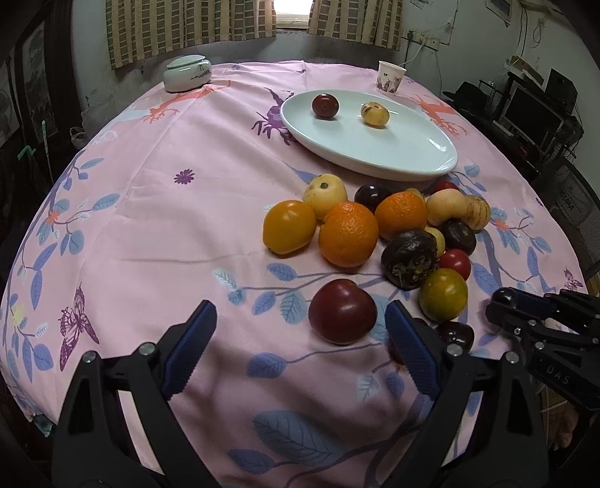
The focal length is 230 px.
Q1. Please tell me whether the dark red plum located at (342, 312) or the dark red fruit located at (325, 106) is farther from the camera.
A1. the dark red fruit

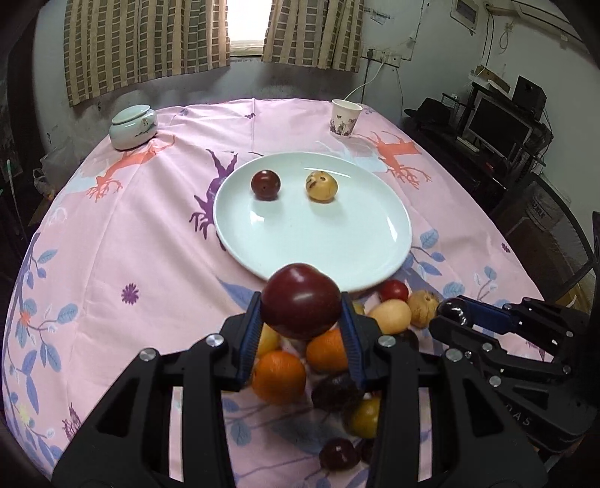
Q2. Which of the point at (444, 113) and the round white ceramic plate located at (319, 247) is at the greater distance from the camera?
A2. the point at (444, 113)

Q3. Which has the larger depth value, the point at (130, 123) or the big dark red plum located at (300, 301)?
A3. the point at (130, 123)

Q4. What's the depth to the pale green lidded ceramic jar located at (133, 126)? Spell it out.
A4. thirty-eight centimetres

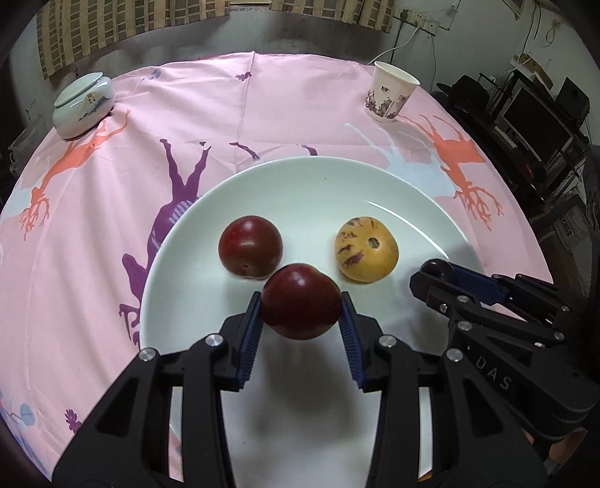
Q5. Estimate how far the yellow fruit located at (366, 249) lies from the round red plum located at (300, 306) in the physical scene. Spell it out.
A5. six centimetres

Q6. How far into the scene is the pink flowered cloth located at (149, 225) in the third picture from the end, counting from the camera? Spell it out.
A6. eighteen centimetres

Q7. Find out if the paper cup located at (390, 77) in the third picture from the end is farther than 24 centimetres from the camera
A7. yes

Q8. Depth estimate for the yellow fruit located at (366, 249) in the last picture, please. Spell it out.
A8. fourteen centimetres

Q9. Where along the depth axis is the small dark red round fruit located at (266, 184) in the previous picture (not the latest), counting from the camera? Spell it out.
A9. thirty centimetres

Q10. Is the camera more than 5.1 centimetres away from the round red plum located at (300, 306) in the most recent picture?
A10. yes

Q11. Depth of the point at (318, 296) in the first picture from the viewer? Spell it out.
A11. thirteen centimetres

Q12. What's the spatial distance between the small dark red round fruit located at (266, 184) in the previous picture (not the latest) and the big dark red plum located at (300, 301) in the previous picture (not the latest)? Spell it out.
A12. twenty-three centimetres

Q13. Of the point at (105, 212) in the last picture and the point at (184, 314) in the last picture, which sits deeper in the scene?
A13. the point at (105, 212) in the last picture

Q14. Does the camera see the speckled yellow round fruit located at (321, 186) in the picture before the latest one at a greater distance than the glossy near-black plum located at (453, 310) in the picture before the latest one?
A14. yes

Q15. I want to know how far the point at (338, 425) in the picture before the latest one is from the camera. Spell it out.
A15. fifteen centimetres

